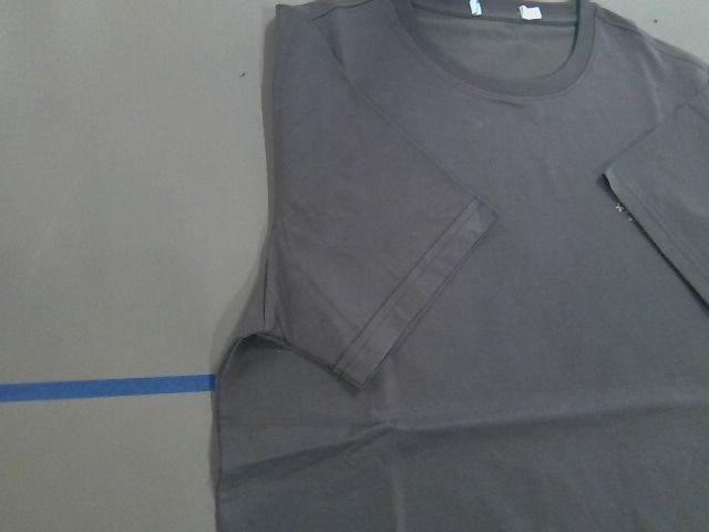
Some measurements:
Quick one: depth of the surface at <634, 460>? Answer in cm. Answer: 36.4 cm.
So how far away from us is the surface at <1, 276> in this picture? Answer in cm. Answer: 30.3 cm.
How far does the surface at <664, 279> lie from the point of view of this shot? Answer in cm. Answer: 41.6 cm.
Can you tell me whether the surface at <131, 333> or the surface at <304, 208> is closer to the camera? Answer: The surface at <131, 333>.
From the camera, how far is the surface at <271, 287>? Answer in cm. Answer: 33.8 cm.
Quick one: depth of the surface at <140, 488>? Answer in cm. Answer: 29.0 cm.
